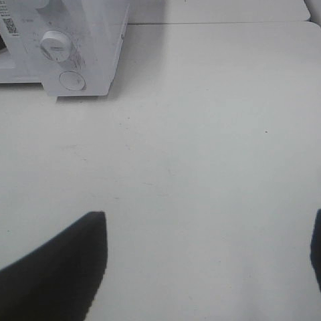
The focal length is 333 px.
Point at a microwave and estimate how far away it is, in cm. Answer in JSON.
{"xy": [89, 40], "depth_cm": 44.7}
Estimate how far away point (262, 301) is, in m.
0.337
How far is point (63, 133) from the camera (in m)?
0.491
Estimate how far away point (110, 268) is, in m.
0.360
